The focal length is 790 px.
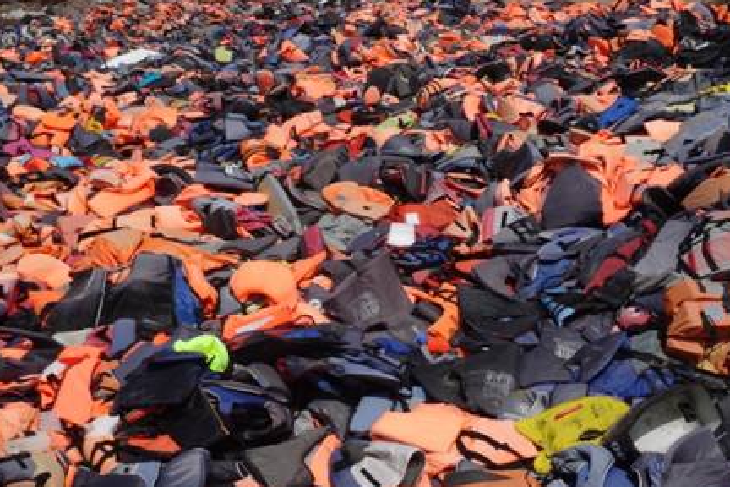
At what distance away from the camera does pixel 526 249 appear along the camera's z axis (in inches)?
275

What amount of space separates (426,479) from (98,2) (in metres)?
23.0

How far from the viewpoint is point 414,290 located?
673 centimetres

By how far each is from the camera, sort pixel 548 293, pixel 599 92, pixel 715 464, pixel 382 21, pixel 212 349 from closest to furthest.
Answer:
1. pixel 715 464
2. pixel 212 349
3. pixel 548 293
4. pixel 599 92
5. pixel 382 21

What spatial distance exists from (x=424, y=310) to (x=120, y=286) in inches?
96.0

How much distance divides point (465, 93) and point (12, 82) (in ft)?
25.8

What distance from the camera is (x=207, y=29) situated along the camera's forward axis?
19.4 m

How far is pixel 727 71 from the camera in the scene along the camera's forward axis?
10.3 metres

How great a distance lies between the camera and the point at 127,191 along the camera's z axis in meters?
8.64

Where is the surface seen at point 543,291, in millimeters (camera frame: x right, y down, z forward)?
(1447, 393, 6415)

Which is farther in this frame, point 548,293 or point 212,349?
point 548,293

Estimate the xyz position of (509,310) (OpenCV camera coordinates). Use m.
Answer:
(1.13, 0.53, 6.19)

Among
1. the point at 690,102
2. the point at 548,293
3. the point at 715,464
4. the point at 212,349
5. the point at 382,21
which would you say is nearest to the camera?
the point at 715,464

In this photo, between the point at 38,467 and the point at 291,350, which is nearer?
the point at 38,467

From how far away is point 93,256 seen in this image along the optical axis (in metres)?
7.22

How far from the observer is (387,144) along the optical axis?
9673 mm

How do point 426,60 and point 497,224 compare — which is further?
point 426,60

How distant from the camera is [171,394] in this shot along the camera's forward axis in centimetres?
486

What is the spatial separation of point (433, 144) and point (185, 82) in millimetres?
6343

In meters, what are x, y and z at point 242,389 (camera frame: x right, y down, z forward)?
(-0.76, 0.91, 4.91)

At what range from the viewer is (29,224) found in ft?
25.9

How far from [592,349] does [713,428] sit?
1.15 m

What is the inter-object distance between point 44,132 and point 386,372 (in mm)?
7939
